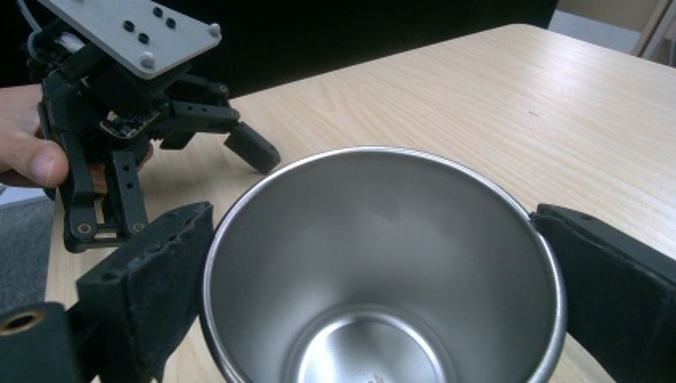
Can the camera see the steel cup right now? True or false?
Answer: True
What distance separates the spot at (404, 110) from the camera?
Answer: 330 mm
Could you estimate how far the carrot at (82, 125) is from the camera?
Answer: This image doesn't seem to have a carrot in it.
